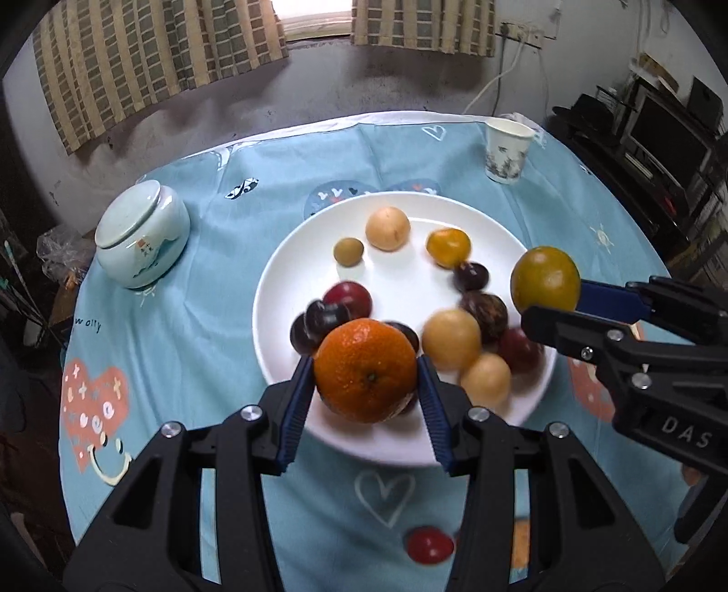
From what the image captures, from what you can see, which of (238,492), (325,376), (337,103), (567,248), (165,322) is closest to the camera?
(238,492)

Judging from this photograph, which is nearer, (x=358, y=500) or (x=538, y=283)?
(x=538, y=283)

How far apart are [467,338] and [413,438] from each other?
0.080 metres

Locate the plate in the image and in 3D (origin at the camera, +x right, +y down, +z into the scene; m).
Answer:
(291, 255), at (-0.066, -0.030, 0.248)

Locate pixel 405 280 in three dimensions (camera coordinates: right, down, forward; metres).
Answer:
(0.038, -0.008, 0.256)

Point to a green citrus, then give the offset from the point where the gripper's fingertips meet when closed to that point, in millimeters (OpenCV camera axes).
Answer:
(545, 278), offset (81, -39, -24)

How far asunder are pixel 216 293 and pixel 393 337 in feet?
0.703

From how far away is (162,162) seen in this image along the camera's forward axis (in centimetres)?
76.1

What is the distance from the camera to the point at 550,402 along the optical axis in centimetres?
18.7

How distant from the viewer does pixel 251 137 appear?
43.2cm

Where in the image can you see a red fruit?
(430, 544)

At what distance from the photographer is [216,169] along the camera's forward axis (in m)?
0.379

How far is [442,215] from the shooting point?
10.95 inches

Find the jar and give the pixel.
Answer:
[141,235]

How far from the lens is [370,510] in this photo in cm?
15.2

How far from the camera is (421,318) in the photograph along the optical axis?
0.235 m

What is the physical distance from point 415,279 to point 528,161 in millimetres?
335

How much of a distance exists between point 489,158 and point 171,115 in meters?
0.973

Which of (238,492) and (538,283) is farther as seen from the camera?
(538,283)

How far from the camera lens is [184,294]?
0.829ft

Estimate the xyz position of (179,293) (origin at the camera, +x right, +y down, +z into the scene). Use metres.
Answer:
(-0.197, 0.005, 0.252)
